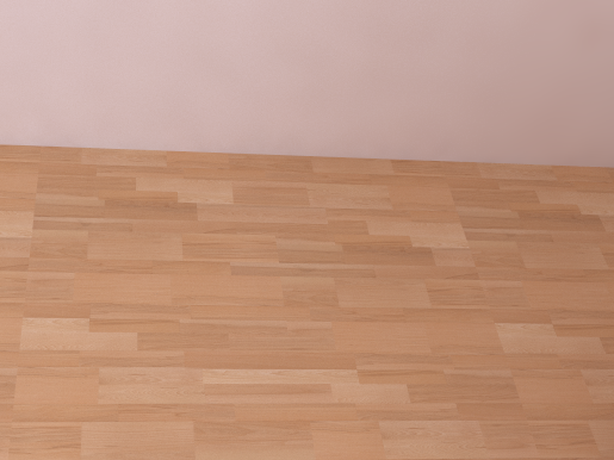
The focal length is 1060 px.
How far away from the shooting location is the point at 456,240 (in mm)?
2033

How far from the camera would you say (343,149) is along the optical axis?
7.08ft

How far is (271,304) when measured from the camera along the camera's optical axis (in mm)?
1835

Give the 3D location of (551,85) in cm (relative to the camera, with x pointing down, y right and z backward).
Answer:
(-29, 49, -211)

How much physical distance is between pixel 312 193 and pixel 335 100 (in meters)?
0.19

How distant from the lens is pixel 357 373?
1.75 meters

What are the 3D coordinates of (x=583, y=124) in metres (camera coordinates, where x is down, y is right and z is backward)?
(-0.22, 0.57, -2.19)

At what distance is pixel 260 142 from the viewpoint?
6.95ft

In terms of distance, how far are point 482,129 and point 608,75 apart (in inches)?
10.5

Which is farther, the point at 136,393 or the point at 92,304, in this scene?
the point at 92,304

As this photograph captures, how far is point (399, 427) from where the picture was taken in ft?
5.52

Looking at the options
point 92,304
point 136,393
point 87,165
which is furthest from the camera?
point 87,165

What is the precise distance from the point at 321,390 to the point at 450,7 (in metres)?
0.75

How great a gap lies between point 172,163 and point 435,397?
71cm

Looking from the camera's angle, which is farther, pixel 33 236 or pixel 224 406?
pixel 33 236

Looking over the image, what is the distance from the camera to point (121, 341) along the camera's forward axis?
1725 millimetres

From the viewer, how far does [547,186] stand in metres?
2.20

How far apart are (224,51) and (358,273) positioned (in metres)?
0.48

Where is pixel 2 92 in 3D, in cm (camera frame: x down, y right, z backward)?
(-26, -57, -196)

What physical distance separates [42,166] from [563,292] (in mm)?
1011

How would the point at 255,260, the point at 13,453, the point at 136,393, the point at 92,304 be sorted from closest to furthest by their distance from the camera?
the point at 13,453
the point at 136,393
the point at 92,304
the point at 255,260

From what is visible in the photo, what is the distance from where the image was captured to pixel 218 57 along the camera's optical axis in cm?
197

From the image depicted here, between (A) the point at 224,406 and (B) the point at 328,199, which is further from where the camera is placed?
(B) the point at 328,199
